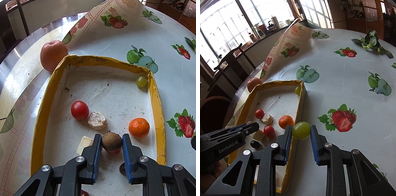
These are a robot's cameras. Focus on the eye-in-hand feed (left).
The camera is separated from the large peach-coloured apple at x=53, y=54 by 0.220 m.
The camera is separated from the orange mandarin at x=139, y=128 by 0.165 m.
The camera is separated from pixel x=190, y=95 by 0.242 m.
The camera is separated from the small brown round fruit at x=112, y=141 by 0.106 m.
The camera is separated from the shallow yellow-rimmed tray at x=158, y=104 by 0.183 m.
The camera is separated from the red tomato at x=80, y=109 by 0.182 m.
